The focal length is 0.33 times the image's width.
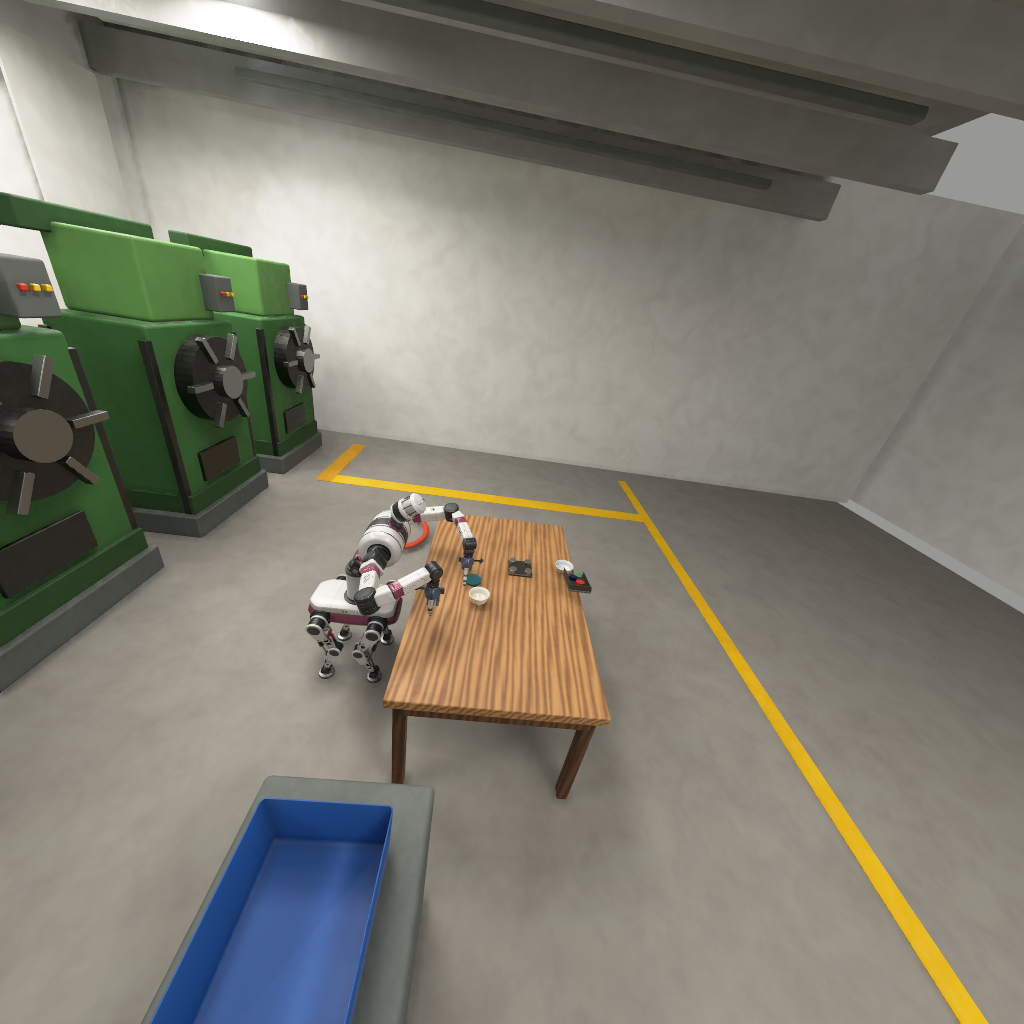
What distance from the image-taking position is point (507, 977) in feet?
4.970

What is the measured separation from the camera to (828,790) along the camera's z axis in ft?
7.747

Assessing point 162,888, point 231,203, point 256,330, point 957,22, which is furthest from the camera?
point 231,203

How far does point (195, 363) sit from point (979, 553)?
9.632 m

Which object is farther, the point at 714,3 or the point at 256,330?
the point at 256,330

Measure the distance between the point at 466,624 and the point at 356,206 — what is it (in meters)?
5.788

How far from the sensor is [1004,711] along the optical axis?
3177 millimetres

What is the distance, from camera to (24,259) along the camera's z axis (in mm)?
1981

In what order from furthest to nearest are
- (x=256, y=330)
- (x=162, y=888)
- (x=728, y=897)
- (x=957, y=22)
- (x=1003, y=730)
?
(x=256, y=330) → (x=1003, y=730) → (x=957, y=22) → (x=728, y=897) → (x=162, y=888)

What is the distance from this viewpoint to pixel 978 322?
5839mm

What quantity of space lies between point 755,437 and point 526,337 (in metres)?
4.259

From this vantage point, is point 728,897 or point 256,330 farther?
point 256,330

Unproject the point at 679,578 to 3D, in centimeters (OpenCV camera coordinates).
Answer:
(180.1, 71.5, 416.2)

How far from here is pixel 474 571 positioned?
249.9 centimetres

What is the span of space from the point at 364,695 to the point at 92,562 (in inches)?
80.64

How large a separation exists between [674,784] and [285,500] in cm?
441.4

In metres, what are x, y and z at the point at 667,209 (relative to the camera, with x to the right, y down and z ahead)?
(2.064, -4.015, 5.139)

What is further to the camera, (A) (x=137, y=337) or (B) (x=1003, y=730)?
(B) (x=1003, y=730)

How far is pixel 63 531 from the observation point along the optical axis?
2.381 metres

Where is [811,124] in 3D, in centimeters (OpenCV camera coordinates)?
(267.6, -346.2, 345.9)

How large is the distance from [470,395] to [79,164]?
4.868 m

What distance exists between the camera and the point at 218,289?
3.333 metres

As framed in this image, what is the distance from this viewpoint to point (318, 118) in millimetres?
4511
